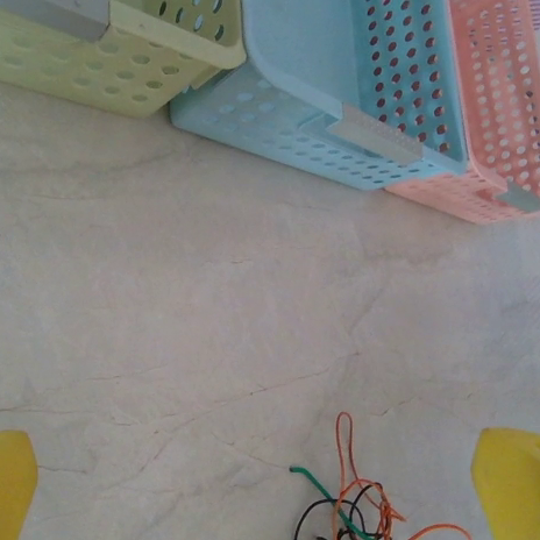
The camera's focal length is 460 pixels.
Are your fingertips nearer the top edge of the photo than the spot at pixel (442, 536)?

Yes.

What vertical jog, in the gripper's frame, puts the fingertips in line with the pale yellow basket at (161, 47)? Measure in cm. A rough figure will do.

Move 8 cm up.

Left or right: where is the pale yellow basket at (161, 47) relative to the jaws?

Left, I think.

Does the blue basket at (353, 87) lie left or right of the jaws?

I'm going with right.

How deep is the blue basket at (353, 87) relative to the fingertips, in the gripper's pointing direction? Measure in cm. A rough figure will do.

36 cm.

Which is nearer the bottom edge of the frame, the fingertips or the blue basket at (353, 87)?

The fingertips are nearer the bottom of the frame than the blue basket at (353, 87).

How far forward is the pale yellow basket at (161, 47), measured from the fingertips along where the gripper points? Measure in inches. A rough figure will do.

It's 5 in.

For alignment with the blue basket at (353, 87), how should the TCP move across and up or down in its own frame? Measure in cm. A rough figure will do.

Shift 9 cm right and 5 cm up.

